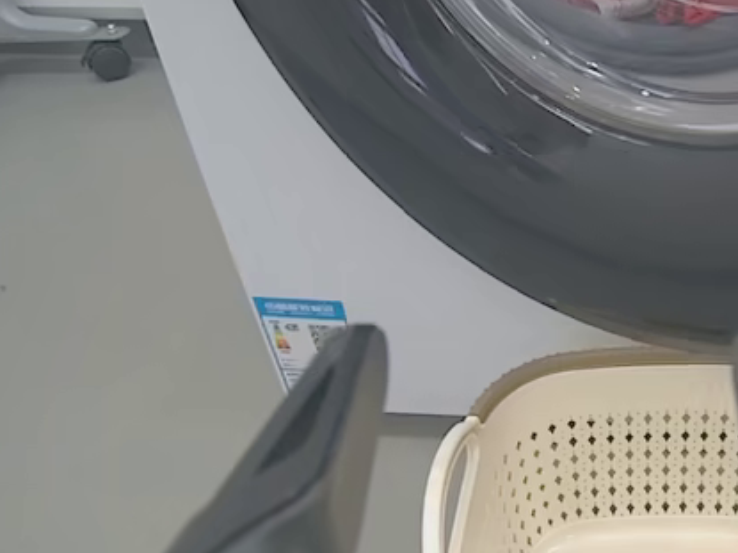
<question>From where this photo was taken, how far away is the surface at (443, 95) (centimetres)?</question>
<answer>45.3 cm</answer>
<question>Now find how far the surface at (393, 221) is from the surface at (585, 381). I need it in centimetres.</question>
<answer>15.9 cm</answer>
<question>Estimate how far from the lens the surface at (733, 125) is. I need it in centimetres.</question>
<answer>41.6 cm</answer>
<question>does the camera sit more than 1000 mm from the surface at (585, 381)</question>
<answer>no</answer>
